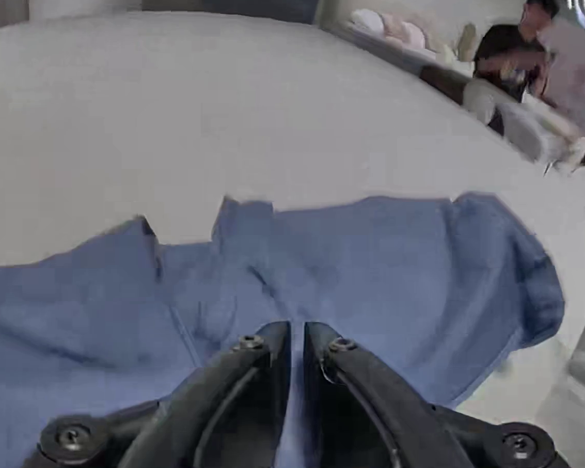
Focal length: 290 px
How far into the scene is the spot at pixel (300, 110), counting from the camera?
1. 2.817 m
2. 0.369 m
3. 1.430 m
4. 0.726 m
2
what depth is the spot at pixel (148, 115) at
1. 0.571 m
2. 0.137 m
3. 0.280 m
4. 1.166 m
3
What's the extra depth of the spot at pixel (475, 1) beyond the spot at pixel (247, 77)?
1. 3.521 m
2. 1.495 m
3. 5.404 m
4. 2.295 m
4
The spot at pixel (281, 48) or the spot at pixel (49, 277), farther from camera?
1. the spot at pixel (281, 48)
2. the spot at pixel (49, 277)
1
Please determine how far apart the spot at pixel (148, 115) and the spot at pixel (475, 1) are.
1. 2.489 m
2. 1.282 m
3. 9.386 m
4. 4.834 m
4
Quick sanity check: the spot at pixel (448, 28) more than 6 m out from the camera?
1. Yes
2. No
2
Between the spot at pixel (247, 77) and the spot at pixel (300, 110), how far is it?
1. 0.499 m
2. 0.132 m
3. 0.206 m
4. 0.320 m
2
